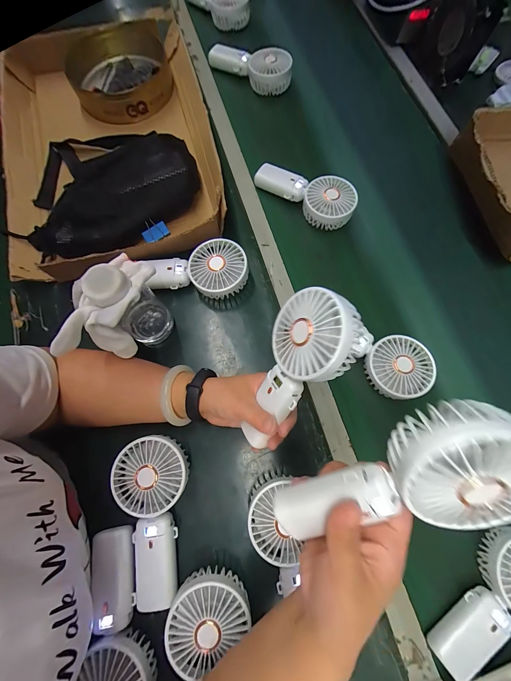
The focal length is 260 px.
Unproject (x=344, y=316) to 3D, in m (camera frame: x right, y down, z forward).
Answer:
(0.076, -0.021, 0.223)

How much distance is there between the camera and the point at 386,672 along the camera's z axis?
0.295 m

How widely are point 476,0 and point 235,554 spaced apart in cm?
99.0

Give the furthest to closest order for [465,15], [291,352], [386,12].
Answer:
1. [386,12]
2. [465,15]
3. [291,352]

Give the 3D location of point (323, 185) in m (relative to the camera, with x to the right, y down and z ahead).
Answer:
(0.119, -0.270, 0.455)

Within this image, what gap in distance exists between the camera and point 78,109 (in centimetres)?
47.3

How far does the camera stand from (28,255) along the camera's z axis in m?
0.400

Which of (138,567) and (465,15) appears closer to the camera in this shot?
(138,567)

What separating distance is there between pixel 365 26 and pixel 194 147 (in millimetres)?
638

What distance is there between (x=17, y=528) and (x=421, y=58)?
1.018m

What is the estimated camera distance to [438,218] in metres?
0.496

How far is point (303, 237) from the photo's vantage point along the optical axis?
0.502 meters

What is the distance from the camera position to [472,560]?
1.109 ft

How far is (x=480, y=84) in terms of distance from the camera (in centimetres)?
59.3

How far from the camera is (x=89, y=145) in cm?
45.8

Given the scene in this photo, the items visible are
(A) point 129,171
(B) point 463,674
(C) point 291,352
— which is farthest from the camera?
(A) point 129,171

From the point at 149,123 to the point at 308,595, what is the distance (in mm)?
712

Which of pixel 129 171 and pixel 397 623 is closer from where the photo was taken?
pixel 397 623

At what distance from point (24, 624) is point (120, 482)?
136 mm

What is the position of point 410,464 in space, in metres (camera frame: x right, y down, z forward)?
(0.100, 0.080, 0.168)

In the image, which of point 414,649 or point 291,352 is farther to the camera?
point 414,649

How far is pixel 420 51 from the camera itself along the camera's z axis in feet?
1.907

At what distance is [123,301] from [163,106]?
0.471 metres
